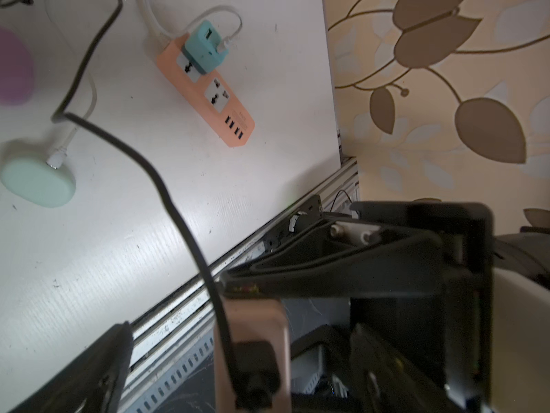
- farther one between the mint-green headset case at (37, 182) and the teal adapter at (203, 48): The teal adapter.
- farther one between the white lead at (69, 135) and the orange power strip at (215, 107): The orange power strip.
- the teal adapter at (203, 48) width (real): 4.9 cm.
